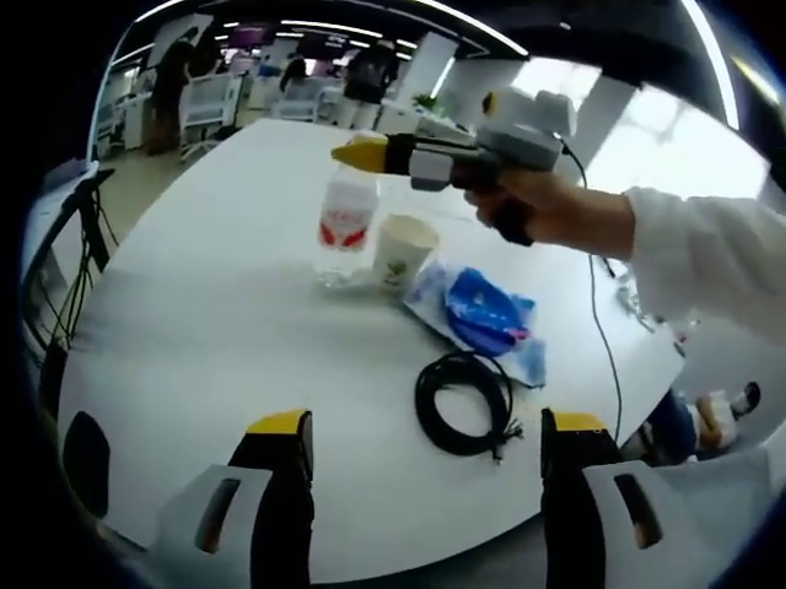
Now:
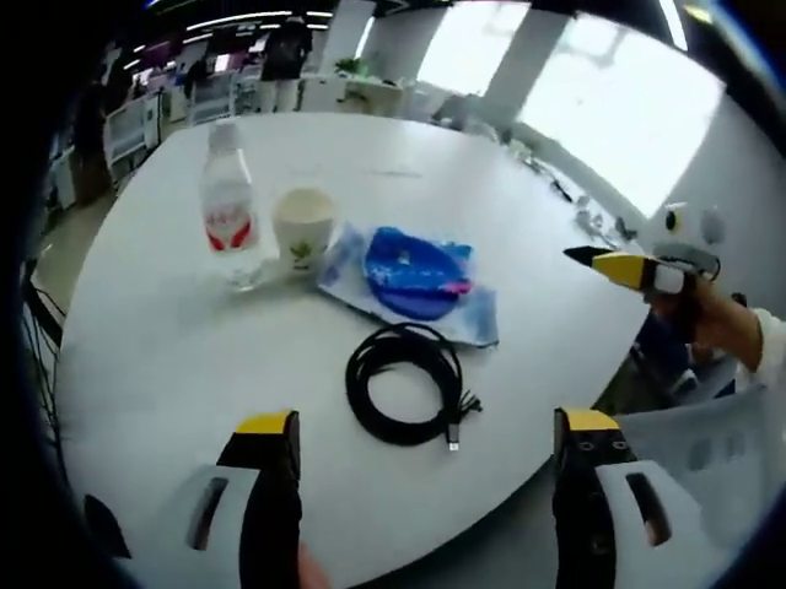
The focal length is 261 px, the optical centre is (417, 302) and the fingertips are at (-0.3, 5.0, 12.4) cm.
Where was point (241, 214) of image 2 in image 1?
[363, 219]
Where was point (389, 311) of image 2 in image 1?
[459, 339]
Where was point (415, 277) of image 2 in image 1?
[485, 317]
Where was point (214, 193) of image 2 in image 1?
[345, 192]
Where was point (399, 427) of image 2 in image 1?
[456, 437]
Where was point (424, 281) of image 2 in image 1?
[492, 322]
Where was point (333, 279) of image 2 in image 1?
[416, 300]
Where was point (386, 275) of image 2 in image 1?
[461, 308]
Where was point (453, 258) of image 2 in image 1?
[517, 308]
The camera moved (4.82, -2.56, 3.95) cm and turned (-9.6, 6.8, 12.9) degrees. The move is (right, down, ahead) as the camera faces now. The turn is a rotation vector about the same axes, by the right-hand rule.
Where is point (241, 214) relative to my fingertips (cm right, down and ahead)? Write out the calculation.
Same point in image 1: (363, 219)
Lens distortion: too large to triangulate
Depth by eye ~ 17.5 cm
Right of the camera ~ -15.0 cm
Down from the camera ~ -7.5 cm
From the fingertips = (right, down, depth) - fingertips = (-15.0, -7.5, 17.5) - (-0.3, 5.0, 12.4) = (-14.7, -12.5, 5.1) cm
Would closing now pinch that exact spot? no
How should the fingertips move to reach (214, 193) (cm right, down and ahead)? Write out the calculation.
Same point in image 1: (345, 192)
Lens distortion: too large to triangulate
Depth by eye ~ 14.6 cm
Right of the camera ~ -16.2 cm
Down from the camera ~ -8.7 cm
From the fingertips = (right, down, depth) - fingertips = (-16.2, -8.7, 14.6) - (-0.3, 5.0, 12.4) = (-15.9, -13.7, 2.2) cm
Would closing now pinch that exact spot? no
